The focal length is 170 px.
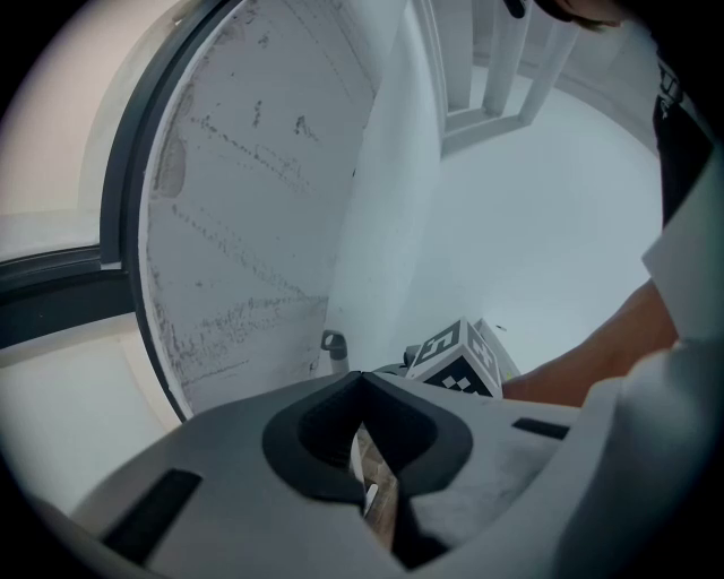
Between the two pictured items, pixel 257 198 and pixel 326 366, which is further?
pixel 326 366

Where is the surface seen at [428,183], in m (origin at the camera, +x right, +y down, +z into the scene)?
(0.282, -0.450, 0.627)

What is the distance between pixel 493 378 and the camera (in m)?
0.11

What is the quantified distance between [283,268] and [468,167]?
1169mm

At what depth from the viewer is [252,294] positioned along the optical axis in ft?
0.22

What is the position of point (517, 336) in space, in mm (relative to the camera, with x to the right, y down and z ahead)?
(917, 272, 781)

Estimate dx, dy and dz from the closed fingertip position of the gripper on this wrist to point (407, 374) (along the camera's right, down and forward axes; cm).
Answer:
(3.3, 2.1, 2.9)

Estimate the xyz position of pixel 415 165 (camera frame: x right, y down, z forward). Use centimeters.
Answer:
(14.9, -34.1, 39.6)

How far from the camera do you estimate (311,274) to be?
0.333ft

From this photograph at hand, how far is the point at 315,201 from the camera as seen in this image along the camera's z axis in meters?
0.08

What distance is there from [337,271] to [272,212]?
15.6cm

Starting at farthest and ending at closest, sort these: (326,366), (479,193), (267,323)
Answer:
1. (479,193)
2. (326,366)
3. (267,323)

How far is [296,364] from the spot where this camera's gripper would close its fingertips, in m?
0.06

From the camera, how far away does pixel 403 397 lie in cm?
7.2

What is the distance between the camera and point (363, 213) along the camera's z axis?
0.752 feet

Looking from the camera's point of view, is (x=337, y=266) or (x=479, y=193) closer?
(x=337, y=266)

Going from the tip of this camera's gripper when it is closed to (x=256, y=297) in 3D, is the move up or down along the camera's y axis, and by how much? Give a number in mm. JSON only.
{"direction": "up", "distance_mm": 50}

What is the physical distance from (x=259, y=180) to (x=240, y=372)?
0.277 feet

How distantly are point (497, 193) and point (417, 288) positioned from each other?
0.72 metres

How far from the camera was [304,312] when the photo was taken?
107 millimetres

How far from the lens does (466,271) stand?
864mm

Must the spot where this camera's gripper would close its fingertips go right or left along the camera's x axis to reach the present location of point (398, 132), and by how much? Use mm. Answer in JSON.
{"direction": "right", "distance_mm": 60}

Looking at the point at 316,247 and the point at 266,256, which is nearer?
the point at 266,256

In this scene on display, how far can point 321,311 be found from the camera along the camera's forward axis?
0.415 feet

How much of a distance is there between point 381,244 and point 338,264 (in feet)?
0.51

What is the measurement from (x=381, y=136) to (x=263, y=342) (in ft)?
0.95

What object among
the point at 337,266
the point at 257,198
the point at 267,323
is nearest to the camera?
the point at 257,198
